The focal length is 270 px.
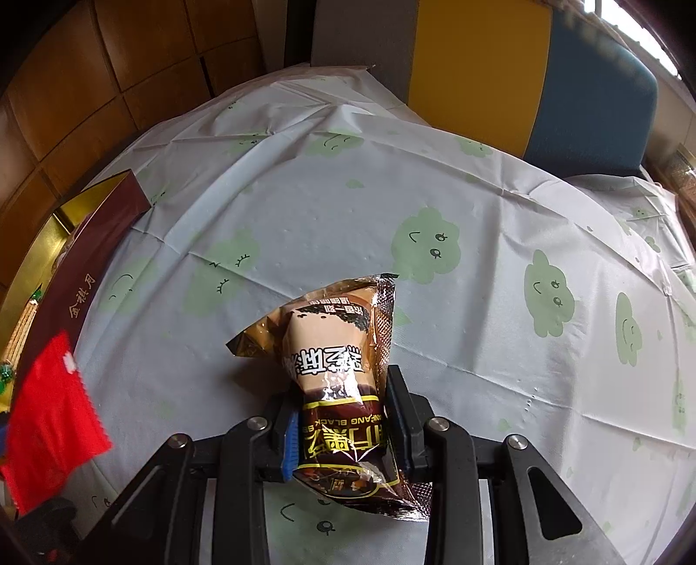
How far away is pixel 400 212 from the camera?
176 mm

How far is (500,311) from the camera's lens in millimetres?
138

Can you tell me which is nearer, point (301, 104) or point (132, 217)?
point (132, 217)

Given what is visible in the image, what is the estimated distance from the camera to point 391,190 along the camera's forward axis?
188mm

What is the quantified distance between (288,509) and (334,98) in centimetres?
48.5

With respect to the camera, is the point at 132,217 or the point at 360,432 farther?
the point at 132,217

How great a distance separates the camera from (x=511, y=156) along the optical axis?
0.223m

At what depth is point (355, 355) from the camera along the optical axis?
0.092 meters

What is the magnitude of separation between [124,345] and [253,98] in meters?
0.413

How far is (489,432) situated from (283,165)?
9.62 inches

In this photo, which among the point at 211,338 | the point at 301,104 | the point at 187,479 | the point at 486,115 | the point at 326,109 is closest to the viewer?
the point at 187,479

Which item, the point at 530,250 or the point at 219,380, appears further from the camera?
the point at 530,250

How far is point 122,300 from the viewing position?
6.13 inches

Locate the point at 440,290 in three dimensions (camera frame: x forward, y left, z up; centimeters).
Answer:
(14.6, -5.4, 0.7)

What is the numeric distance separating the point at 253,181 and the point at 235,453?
20.9 centimetres

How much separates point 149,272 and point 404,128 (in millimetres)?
290

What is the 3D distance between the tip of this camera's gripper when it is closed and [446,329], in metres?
0.057

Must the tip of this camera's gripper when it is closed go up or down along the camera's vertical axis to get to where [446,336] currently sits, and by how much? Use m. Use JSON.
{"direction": "up", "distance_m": 0.019}

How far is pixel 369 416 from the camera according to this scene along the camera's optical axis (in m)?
0.085

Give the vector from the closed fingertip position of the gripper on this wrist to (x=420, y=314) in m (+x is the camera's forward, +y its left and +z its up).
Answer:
(0.010, -0.039, 0.031)

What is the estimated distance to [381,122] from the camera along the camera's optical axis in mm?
259

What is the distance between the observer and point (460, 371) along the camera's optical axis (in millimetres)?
123

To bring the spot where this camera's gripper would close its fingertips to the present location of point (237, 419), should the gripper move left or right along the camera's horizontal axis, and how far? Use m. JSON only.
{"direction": "left", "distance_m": 0.054}

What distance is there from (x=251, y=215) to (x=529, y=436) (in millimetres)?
227

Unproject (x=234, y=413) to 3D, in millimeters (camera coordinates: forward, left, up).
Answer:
(115, 55, -54)

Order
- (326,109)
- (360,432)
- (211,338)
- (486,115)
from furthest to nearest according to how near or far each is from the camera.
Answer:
(486,115)
(326,109)
(211,338)
(360,432)

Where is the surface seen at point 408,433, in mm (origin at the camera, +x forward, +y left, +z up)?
(72, -19, -39)
